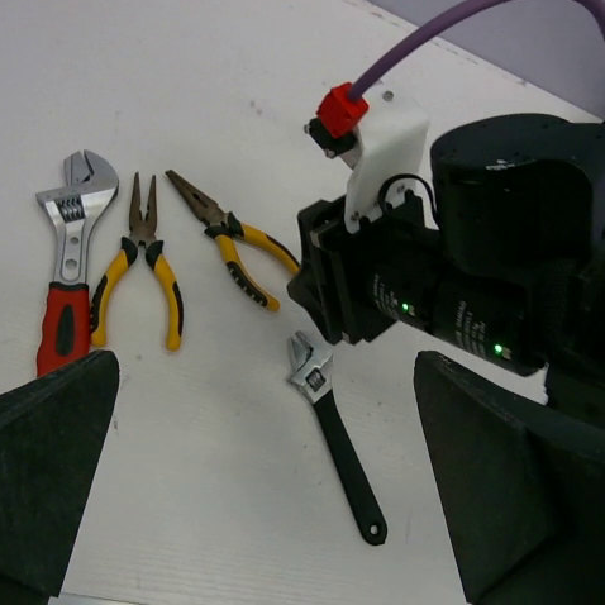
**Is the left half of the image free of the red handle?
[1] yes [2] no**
2

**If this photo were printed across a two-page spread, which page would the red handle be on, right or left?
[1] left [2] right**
1

